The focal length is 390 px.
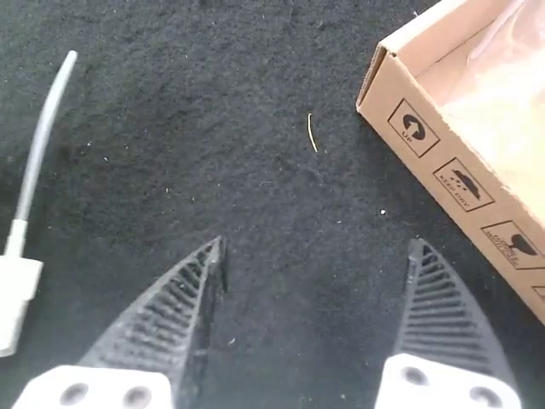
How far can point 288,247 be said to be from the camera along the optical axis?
7.23 inches

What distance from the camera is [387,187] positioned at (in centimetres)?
19.0

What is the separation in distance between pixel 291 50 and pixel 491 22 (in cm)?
10.5

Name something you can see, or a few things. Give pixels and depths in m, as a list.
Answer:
- cardboard box [436, 157]: 0.163 m
- up-arrow sign [410, 128]: 0.167 m

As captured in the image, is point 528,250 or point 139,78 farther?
point 139,78

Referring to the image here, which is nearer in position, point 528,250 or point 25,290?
point 528,250

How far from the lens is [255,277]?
0.592ft

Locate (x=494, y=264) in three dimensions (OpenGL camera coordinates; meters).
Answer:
(0.103, -0.029, -0.176)

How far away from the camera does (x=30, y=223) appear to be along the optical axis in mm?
190

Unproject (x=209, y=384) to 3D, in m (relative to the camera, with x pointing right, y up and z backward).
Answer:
(-0.025, -0.081, -0.170)

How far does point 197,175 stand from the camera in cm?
19.4

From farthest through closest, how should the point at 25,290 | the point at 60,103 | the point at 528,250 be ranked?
the point at 60,103, the point at 25,290, the point at 528,250

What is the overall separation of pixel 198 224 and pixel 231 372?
68mm

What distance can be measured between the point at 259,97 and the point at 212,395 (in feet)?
0.475

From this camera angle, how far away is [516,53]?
0.198 m

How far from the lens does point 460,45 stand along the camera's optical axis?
0.666ft

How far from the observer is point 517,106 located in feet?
0.641

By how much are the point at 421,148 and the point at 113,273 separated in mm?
151
